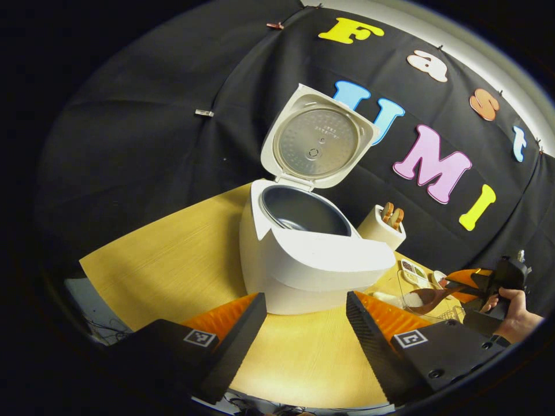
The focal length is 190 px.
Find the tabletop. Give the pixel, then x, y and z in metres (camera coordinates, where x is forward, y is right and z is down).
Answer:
[176, 260], at (0.305, -0.199, 0.110)

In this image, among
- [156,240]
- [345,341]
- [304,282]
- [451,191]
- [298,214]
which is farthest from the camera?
[451,191]

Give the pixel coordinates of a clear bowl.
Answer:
[441,312]

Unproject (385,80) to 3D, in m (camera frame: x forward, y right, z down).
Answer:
(0.513, 0.435, -0.645)

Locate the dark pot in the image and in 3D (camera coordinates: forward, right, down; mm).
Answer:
(306,211), at (448, 70, 9)

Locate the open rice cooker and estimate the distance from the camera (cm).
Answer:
(309, 254), 19.5 cm

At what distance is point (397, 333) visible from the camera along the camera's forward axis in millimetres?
62

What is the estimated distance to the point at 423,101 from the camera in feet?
1.584

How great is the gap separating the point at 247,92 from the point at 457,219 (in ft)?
4.008

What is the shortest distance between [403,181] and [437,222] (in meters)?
0.291

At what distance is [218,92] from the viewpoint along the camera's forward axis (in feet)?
2.236

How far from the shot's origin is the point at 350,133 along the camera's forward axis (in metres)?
0.364

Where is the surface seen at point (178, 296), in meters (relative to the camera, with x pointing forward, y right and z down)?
(0.242, -0.170, 0.161)

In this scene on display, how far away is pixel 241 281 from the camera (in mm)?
327

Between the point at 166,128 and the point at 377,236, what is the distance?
0.895m

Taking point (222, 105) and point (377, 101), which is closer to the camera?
point (377, 101)

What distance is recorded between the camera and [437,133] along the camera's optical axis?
1.673ft

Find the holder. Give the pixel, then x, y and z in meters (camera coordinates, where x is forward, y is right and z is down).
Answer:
(381, 228), at (0.461, 0.291, 0.066)

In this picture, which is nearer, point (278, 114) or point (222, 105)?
point (278, 114)

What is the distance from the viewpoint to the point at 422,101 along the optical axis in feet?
1.592

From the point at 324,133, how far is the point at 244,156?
524mm

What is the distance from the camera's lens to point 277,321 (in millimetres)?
262
